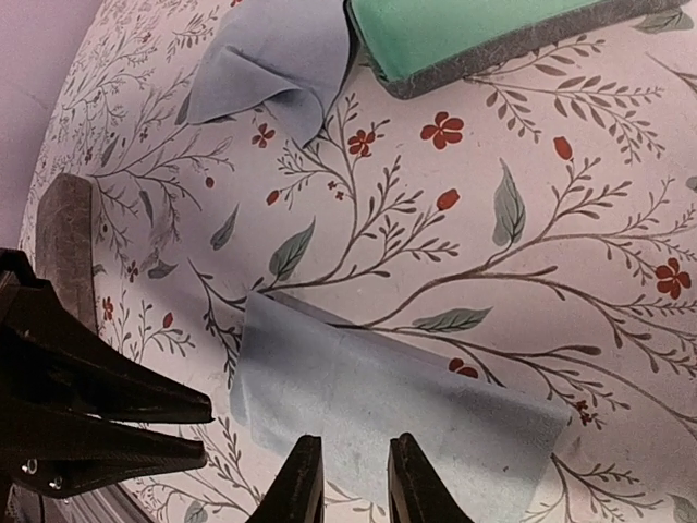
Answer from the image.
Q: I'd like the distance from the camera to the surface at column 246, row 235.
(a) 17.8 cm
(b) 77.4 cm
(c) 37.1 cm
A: (a)
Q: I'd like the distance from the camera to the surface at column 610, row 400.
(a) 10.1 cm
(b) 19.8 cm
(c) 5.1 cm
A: (a)
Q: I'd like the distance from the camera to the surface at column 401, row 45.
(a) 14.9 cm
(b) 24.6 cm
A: (a)
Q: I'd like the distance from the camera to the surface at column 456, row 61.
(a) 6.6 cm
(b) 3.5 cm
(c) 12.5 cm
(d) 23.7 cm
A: (c)
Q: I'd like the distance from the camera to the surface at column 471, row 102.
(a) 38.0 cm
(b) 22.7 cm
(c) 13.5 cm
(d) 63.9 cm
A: (c)
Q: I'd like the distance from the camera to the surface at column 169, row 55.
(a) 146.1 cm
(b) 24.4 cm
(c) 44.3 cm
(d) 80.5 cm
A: (b)
